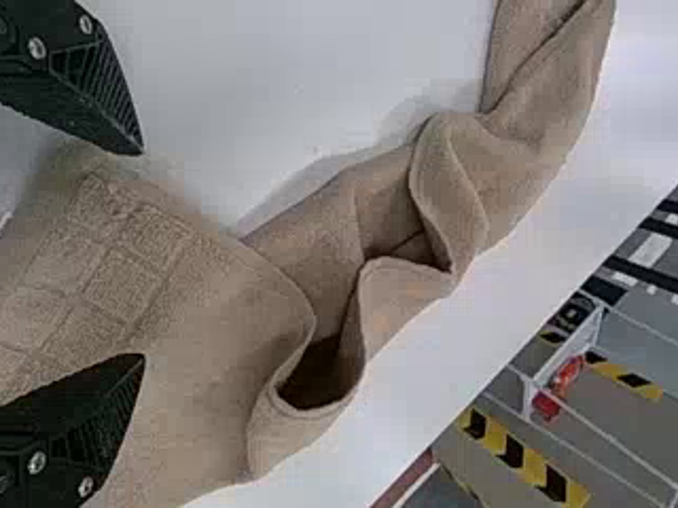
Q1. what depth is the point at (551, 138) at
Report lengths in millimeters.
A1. Approx. 377 mm.

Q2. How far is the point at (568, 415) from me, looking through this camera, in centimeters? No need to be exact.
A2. Approx. 207 cm.

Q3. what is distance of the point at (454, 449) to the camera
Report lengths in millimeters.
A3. Approx. 2454 mm.

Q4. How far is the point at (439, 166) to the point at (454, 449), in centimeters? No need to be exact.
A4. Approx. 246 cm.

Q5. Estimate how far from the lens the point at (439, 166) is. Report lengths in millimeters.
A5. Approx. 313 mm.

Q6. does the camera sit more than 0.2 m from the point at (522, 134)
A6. Yes.

